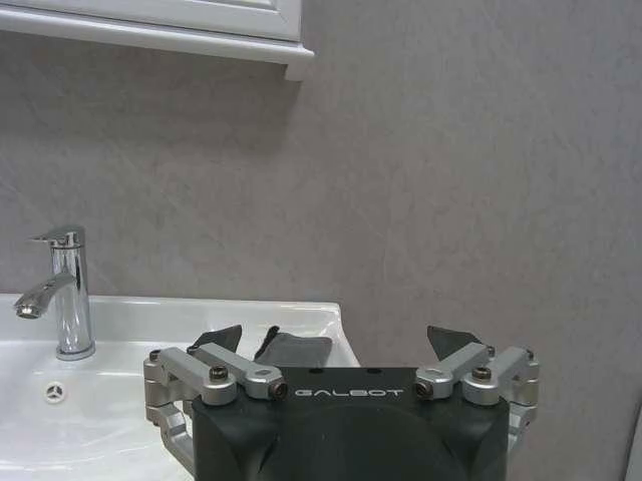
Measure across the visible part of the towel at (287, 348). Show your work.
True size ≈ 9.7 cm
Opposite edges: (262, 343), (327, 357)
Size in the image = sqrt((327 - 262)^2 + (357 - 343)^2) = 66 px
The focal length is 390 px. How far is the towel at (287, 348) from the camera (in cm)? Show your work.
Depth = focal length * true size / size in the image = 390 * 9.7 / 66 = 57.3 cm
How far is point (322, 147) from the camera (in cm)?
65.2
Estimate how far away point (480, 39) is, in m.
0.659
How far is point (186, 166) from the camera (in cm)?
62.4
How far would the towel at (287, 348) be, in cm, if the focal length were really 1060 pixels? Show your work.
Depth = focal length * true size / size in the image = 1060 * 9.7 / 66 = 155.8 cm
